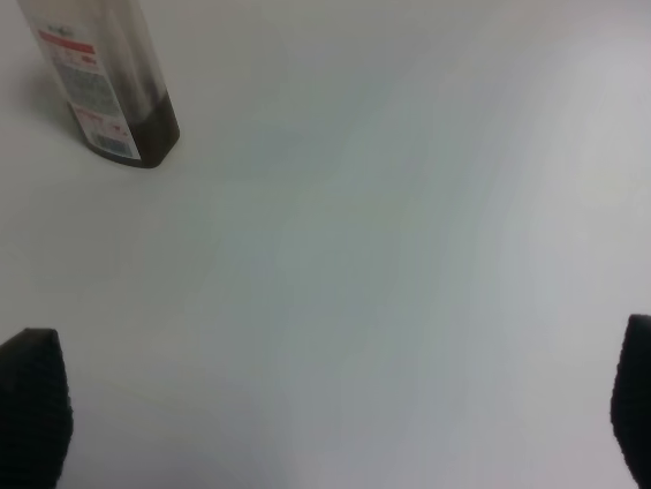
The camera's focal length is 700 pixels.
- In the wrist view, how should the gripper be shifted to sit in line with the bottle at (80,7)?
- Left 114 millimeters; up 33 millimeters.
- Would moving the gripper 210 millimeters in its pointing direction leave it still before the bottle at (80,7)? Write 1 for yes and 0 for no.
- 1
